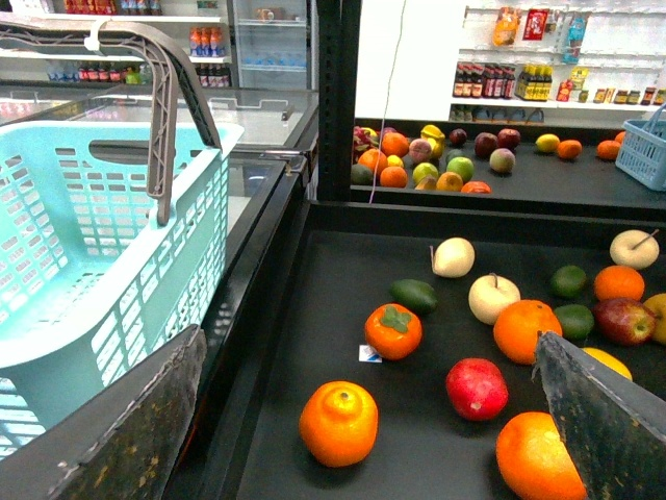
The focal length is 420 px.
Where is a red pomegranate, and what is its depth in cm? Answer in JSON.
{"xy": [477, 389], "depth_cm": 51.4}
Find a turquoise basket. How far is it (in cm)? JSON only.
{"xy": [94, 240], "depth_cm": 54.5}
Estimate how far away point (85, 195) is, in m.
0.51
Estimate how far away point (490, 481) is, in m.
0.47
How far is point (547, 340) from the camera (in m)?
0.10
